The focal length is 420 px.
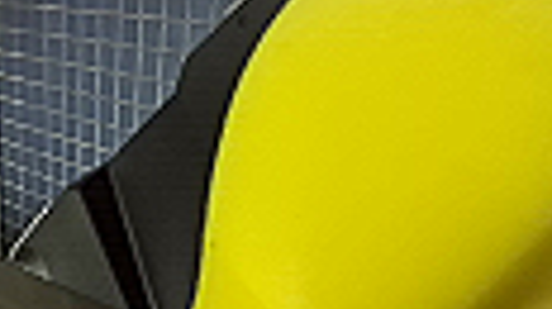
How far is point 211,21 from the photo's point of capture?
0.694 meters

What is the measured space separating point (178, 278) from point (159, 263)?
1.28 inches

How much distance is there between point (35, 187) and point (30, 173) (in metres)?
0.036

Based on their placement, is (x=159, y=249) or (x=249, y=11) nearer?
(x=249, y=11)

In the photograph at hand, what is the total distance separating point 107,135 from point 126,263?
454mm

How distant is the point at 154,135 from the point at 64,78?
54.7 cm

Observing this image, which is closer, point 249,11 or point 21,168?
point 249,11

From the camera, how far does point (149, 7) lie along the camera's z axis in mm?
755

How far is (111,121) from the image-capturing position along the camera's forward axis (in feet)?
2.761

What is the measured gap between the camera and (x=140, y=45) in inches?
30.59

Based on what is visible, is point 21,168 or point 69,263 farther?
point 21,168

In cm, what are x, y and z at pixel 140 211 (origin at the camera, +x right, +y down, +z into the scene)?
(-15.8, 6.7, 47.9)

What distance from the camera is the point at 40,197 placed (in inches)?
39.49

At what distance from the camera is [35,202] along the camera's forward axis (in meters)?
1.016

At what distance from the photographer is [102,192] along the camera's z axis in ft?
1.637

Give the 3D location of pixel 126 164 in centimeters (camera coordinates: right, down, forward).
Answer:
(-17.9, 1.2, 49.6)

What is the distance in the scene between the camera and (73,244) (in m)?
0.488
